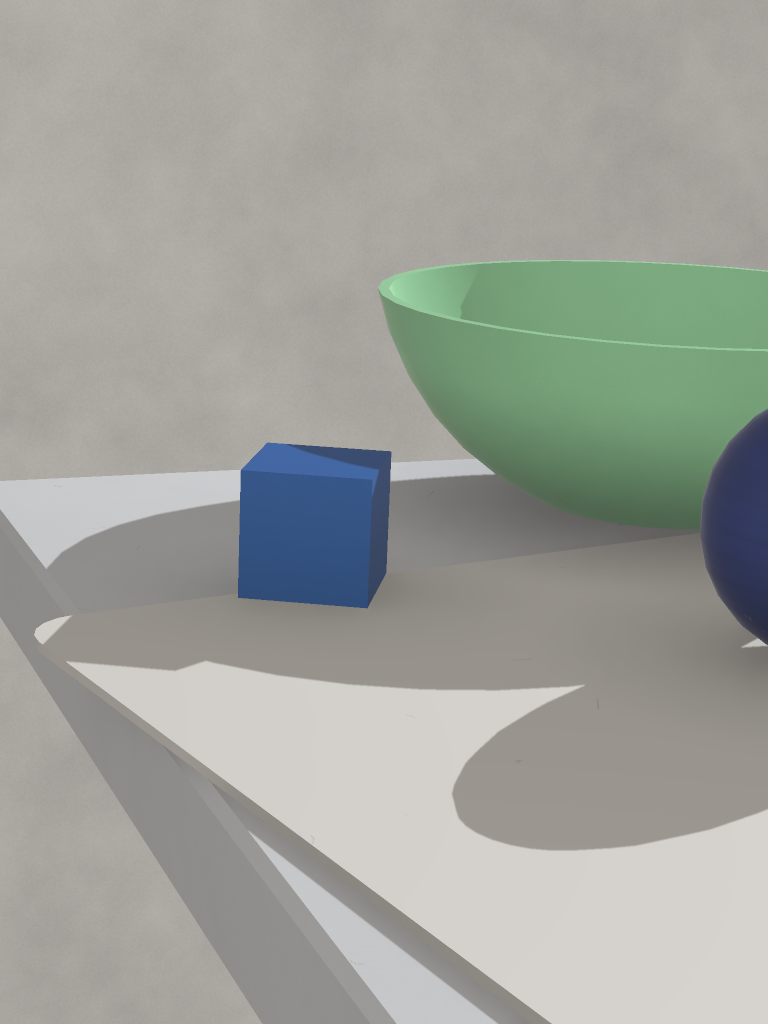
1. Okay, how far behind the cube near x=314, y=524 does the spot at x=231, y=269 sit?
It's 36.1 cm farther away.
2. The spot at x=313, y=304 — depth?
81.9 cm from the camera.
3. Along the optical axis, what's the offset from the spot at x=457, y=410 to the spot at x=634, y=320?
Estimated 10.2 cm.
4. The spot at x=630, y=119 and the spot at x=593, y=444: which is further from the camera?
The spot at x=630, y=119 lies farther out.
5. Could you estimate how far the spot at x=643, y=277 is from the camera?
Maybe 61.7 cm.
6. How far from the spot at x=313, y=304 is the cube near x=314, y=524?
Estimated: 38.7 cm.
